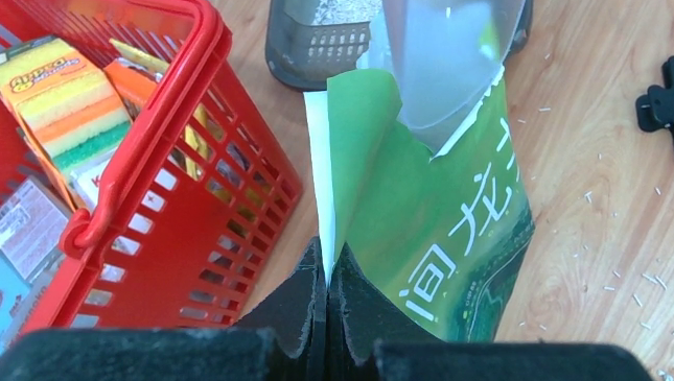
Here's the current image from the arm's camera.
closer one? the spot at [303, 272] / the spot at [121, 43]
spot at [303, 272]
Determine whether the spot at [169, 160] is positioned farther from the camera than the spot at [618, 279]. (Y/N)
N
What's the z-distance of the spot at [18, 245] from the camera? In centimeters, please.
41.8
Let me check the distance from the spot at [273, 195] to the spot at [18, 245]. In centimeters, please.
24.8
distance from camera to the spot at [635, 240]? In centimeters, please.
36.0
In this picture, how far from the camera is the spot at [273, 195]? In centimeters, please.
40.6
